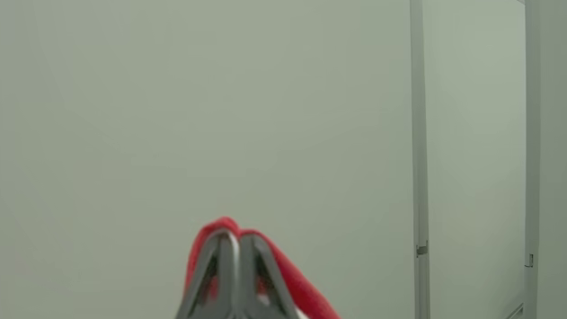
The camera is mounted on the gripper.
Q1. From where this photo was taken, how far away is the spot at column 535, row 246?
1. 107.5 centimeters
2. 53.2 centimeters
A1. 1

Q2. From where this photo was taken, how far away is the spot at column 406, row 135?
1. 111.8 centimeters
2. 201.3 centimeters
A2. 1

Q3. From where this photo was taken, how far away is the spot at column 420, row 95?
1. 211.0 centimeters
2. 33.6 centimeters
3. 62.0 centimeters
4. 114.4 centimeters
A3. 4

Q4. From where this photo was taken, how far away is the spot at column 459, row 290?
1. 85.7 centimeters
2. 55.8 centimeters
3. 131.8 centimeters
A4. 3

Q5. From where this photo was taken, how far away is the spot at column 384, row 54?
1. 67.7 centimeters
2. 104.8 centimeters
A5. 2

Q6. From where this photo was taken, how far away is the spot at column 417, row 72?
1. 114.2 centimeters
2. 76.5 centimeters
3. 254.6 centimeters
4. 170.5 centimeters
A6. 1

